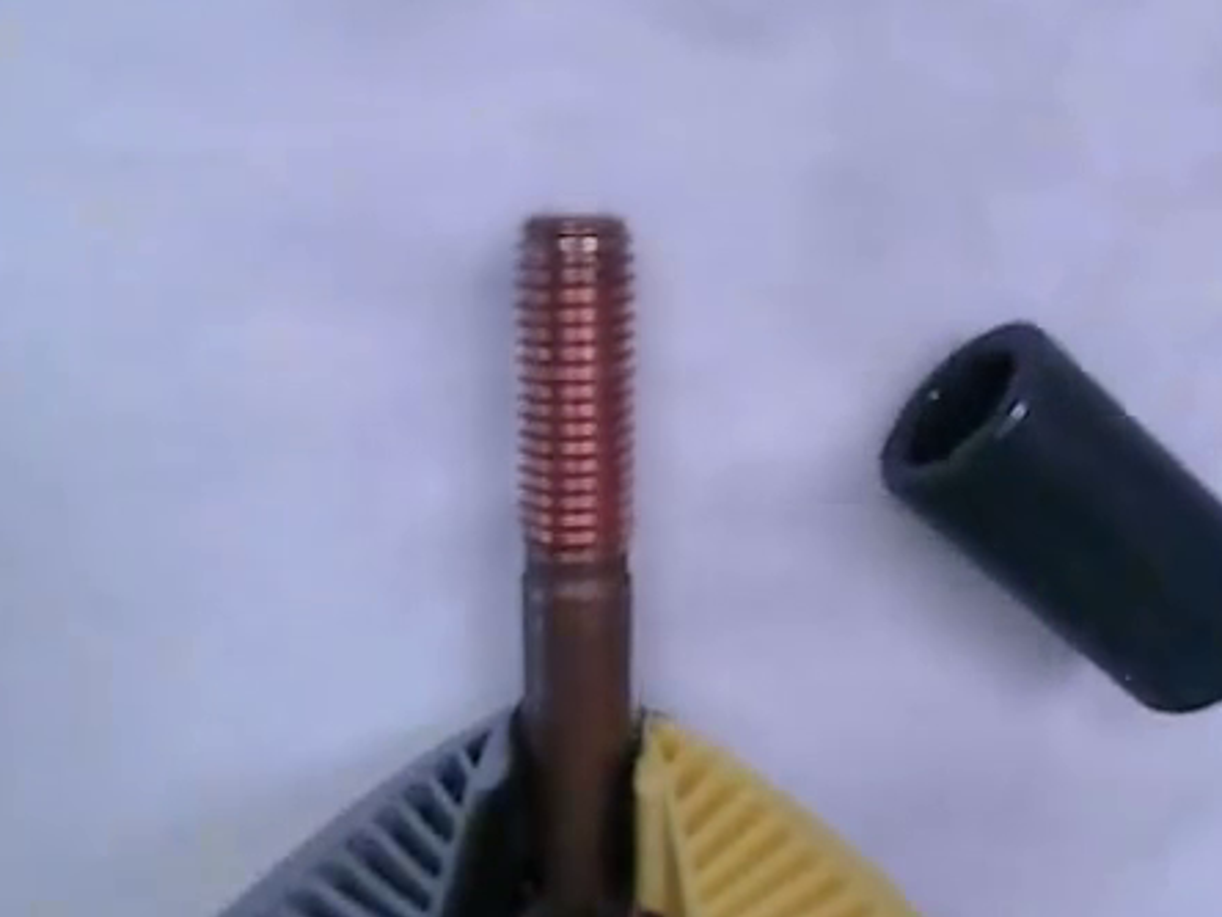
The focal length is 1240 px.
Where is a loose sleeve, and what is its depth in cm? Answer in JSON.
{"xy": [1088, 521], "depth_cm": 10.9}
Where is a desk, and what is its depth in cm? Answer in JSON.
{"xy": [94, 301], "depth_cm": 11.0}
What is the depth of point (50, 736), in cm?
12.6
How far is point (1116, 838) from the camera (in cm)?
13.5
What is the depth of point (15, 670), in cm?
12.3
